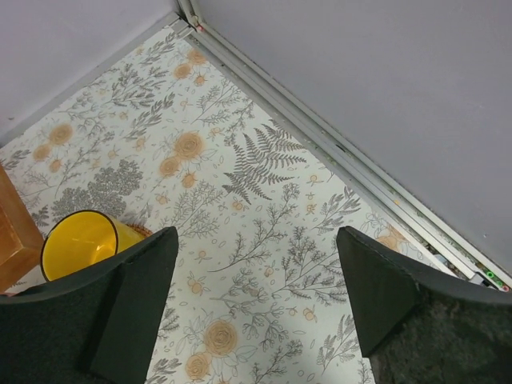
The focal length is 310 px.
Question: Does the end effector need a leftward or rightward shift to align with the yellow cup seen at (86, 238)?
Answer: left

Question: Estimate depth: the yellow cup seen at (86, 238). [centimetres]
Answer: approx. 38.1 centimeters

